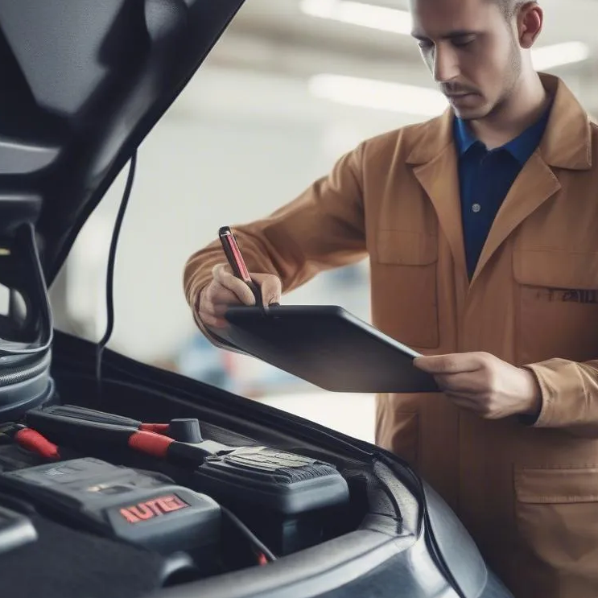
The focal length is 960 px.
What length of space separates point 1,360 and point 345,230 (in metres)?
0.57

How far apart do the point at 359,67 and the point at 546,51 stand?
155 centimetres

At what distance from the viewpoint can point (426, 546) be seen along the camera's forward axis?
3.23 feet

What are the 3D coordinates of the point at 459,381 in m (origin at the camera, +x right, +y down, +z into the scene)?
(0.18, 0.09, 1.06)

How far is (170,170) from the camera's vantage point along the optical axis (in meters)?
7.38

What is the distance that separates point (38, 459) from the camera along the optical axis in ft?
3.58

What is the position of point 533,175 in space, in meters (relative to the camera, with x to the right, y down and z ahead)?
(0.31, -0.16, 1.29)

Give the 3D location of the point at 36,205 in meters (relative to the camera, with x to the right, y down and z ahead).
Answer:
(-0.38, -0.14, 1.39)

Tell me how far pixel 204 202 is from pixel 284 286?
612 centimetres

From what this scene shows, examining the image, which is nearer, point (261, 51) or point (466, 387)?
point (466, 387)

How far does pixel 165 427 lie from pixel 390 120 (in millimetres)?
7019

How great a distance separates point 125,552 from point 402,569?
26cm

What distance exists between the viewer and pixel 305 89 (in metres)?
7.26

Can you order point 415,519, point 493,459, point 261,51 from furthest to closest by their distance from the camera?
point 261,51
point 493,459
point 415,519

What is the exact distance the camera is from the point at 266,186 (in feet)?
26.2

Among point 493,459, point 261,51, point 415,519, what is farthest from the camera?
point 261,51

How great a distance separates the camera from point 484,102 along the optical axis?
1.28 meters

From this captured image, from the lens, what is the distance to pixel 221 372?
7089 millimetres

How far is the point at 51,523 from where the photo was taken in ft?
2.91

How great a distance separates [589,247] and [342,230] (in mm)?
403

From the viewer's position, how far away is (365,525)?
0.99 meters

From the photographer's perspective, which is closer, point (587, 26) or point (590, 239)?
point (590, 239)

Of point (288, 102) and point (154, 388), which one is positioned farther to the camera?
point (288, 102)
